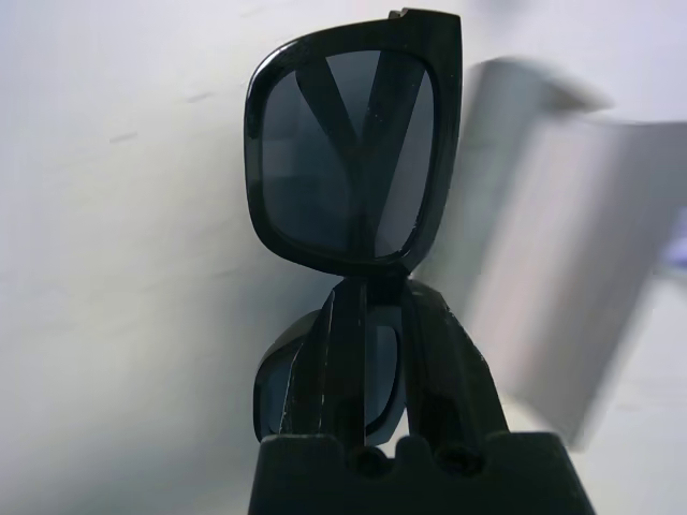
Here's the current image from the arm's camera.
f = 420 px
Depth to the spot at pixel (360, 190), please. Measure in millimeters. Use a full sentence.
The range from the camera to the spot at pixel (360, 190) is 114 millimeters.

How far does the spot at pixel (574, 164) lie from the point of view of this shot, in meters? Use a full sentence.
The range from the camera to the spot at pixel (574, 164) is 0.205 meters.

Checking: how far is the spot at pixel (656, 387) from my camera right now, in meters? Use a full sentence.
Measured from the camera, the spot at pixel (656, 387) is 0.289 meters away.

